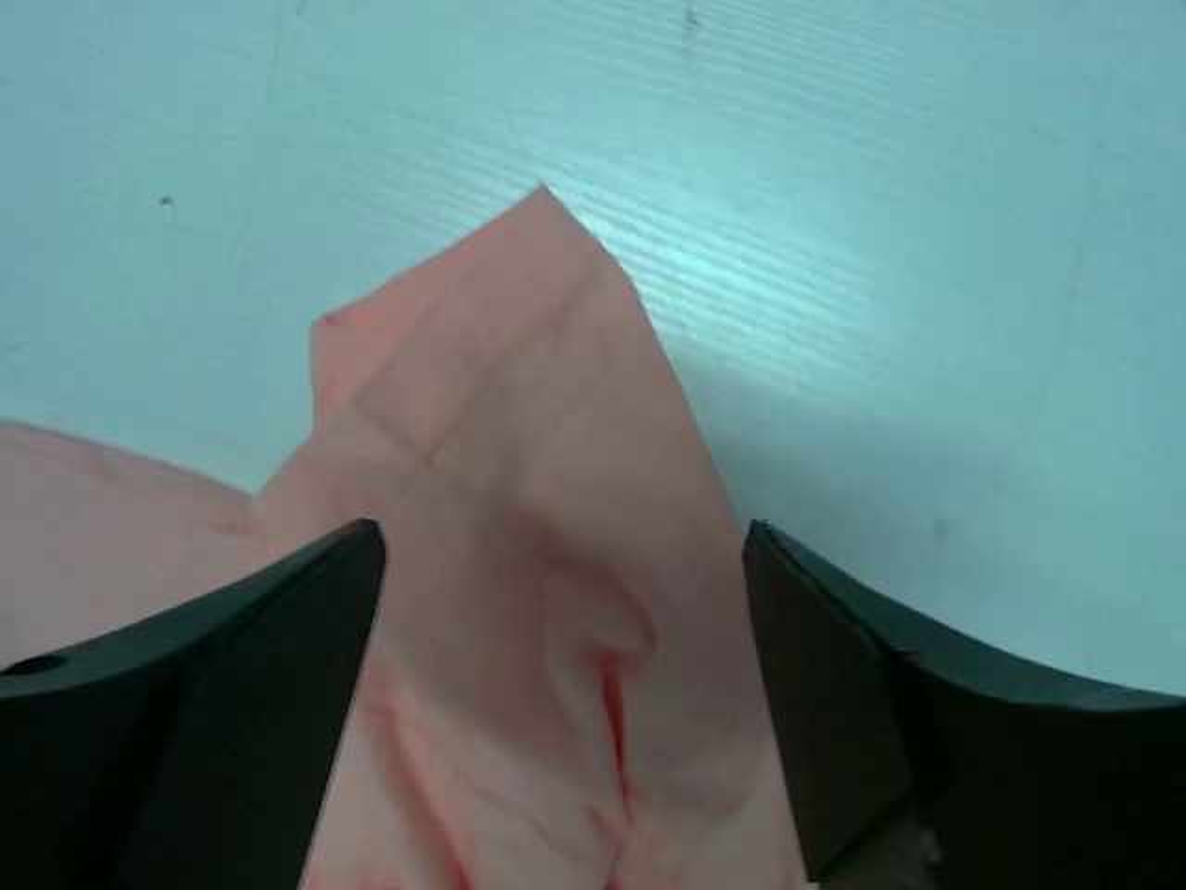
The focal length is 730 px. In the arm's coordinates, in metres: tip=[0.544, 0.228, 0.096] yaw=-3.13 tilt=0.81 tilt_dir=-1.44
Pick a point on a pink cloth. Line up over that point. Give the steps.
Pink cloth: pixel (558, 731)
Where the gripper would land: (603, 488)
Error right in the picture ~ -0.013 m
Error up in the picture ~ -0.079 m
Picture right, in the arm's axes = (cos(yaw), sin(yaw)) = (cos(-3.13), sin(-3.13)) = (-1.000, -0.012)
Picture up, in the arm's axes = (-sin(yaw), cos(yaw)) = (0.012, -1.000)
Move = error right * picture right + error up * picture up = -0.013 * (-1.000, -0.012) + (-0.079) * (0.012, -1.000) = (0.012, 0.079) m
Goal = tip + move = (0.544, 0.228) + (0.012, 0.079) = (0.556, 0.307) m
Distance to move = sqrt(0.012**2 + 0.079**2) = 0.080 m
Lined up before the move (within 0.02 m)? 0.080 >= 0.02, so no
